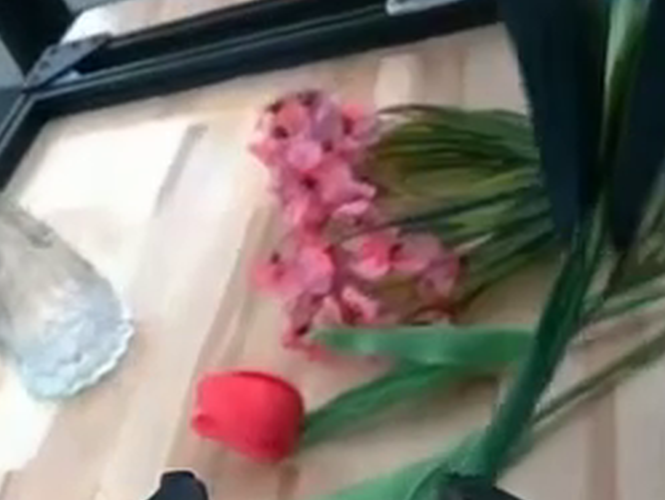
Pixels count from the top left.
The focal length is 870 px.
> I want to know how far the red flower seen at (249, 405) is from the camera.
Roughly 35.1 cm.
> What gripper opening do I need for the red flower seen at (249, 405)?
Roughly 4.5 cm.
